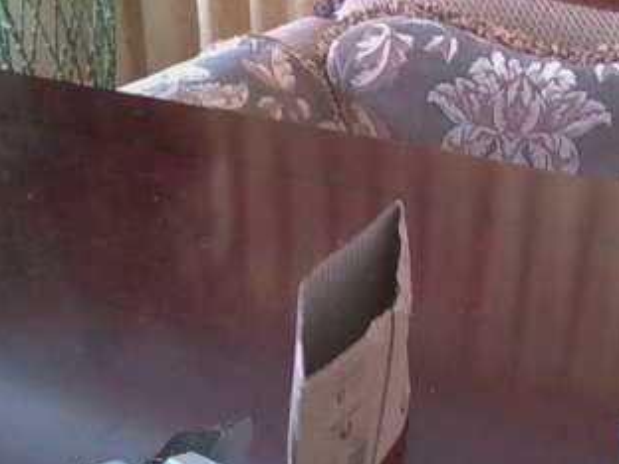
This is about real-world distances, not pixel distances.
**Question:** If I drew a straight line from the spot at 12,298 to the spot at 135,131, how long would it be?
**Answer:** Approximately 18.9 cm

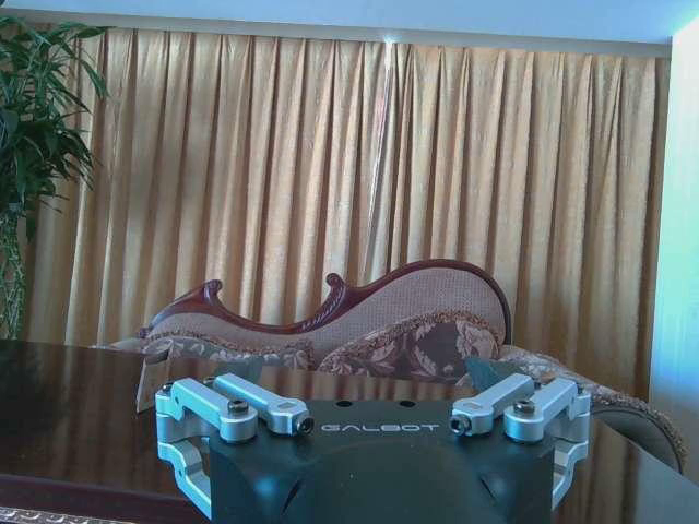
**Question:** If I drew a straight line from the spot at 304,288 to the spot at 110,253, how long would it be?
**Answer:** Approximately 119.1 cm

